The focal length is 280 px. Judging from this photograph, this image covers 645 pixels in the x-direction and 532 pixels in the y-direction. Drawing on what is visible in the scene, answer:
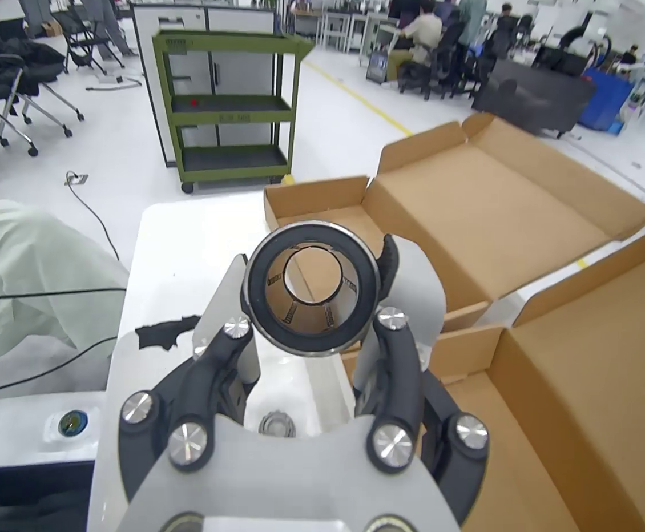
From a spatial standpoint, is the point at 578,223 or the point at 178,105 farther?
the point at 178,105

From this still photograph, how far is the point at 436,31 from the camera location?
2818 mm

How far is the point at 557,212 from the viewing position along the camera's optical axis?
40.2 centimetres

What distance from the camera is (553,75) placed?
7.523ft

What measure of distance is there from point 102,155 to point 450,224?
226.9 centimetres

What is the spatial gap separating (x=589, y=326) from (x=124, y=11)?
618.4 cm

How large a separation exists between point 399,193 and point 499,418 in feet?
1.150

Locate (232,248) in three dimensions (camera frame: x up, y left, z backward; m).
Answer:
(0.028, 0.156, -0.455)

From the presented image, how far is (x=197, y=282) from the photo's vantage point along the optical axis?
0.401 meters

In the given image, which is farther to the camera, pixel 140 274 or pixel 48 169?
pixel 48 169

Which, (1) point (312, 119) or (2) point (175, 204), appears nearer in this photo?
(2) point (175, 204)

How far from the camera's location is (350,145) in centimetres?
213.6

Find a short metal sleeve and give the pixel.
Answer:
[312,290]

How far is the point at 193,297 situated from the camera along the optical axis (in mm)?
383

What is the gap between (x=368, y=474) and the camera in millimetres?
56

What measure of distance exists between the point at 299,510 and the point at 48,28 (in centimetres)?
616.9

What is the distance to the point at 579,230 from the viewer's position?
0.379 metres

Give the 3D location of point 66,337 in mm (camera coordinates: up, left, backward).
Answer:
(-163, 576, -556)
